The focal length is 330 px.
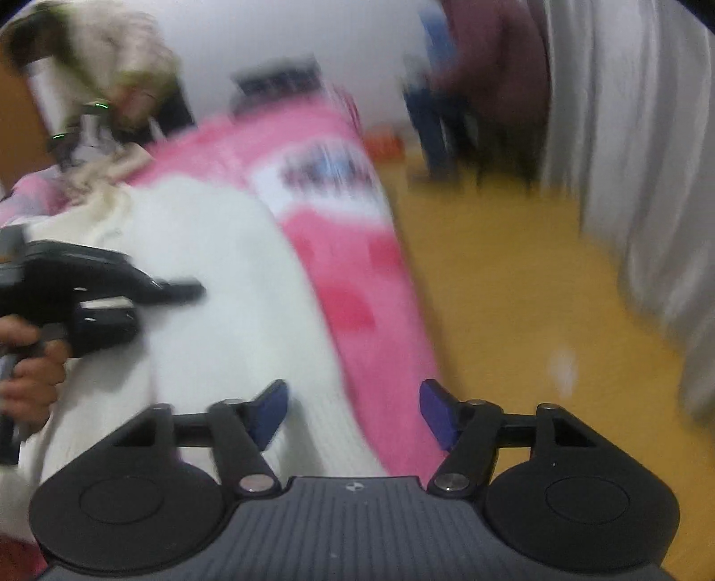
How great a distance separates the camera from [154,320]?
0.215 meters

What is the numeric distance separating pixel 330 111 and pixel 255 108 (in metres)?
0.288

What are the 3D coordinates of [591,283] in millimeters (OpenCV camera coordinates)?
(664, -62, 777)

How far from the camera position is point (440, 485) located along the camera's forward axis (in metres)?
0.057

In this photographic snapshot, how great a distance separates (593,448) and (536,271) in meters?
0.928

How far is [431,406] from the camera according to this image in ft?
0.373

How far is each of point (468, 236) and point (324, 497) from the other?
1.058 meters

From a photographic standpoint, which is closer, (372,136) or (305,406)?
(305,406)

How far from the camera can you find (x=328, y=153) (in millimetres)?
400

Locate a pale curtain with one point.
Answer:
(635,157)

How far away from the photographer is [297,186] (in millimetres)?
344

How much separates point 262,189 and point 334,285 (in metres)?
0.207

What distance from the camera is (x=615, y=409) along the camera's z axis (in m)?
0.541

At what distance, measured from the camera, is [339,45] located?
1.323 m

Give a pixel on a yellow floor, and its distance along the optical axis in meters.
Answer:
[514, 291], 0.825 meters

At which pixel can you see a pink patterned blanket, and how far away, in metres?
(358, 286), 0.229 metres

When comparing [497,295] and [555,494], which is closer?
[555,494]

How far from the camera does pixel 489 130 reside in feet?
3.598

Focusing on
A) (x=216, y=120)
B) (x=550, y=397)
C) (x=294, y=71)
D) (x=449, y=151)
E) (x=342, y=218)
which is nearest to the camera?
(x=342, y=218)

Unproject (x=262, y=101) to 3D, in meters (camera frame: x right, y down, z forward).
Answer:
(-0.253, -0.546, 0.756)
